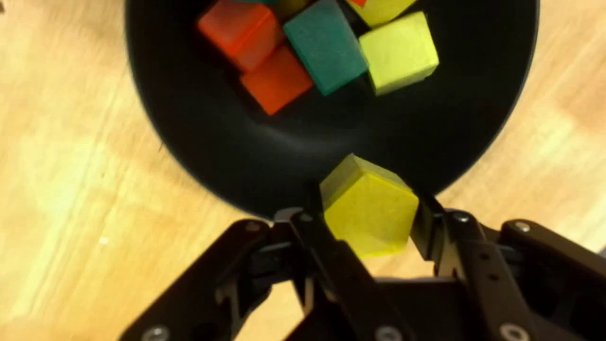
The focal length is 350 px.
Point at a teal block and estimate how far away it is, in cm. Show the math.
Position in the image: (327, 48)
Edge pixels: (300, 61), (352, 31)
Size in the image = sqrt((352 - 300)^2 + (61 - 31)^2) = 60 px
Actual size ≈ 2.9 cm
Distance from the camera = focal length * actual size / size in the image = 350 * 2.9 / 60 = 16.9 cm
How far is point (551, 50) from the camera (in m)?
0.215
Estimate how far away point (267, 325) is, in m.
0.302
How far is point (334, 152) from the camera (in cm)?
22.2
